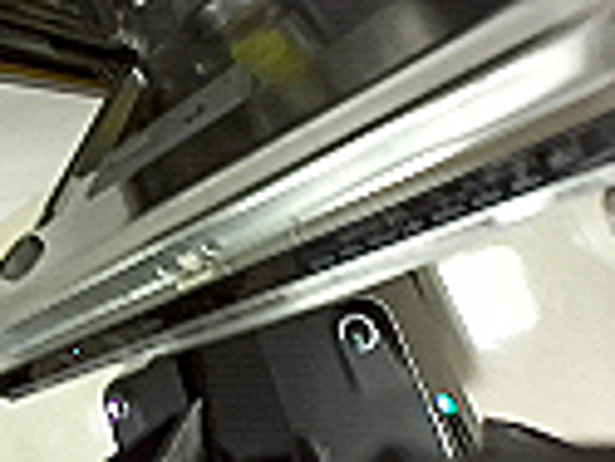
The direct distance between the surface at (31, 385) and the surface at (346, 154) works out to 40.5 cm.
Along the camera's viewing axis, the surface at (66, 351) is 39.2 cm out.
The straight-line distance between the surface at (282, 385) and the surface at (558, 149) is 59.6 cm.
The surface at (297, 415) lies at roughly 70.9 cm from the camera.
